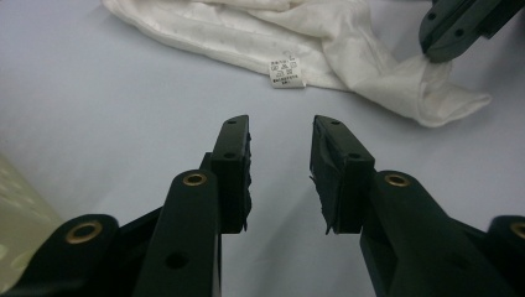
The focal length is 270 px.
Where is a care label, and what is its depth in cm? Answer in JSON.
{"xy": [285, 72], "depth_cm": 17.7}
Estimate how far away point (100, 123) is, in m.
0.182
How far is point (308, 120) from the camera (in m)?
0.160
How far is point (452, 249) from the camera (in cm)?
5.3
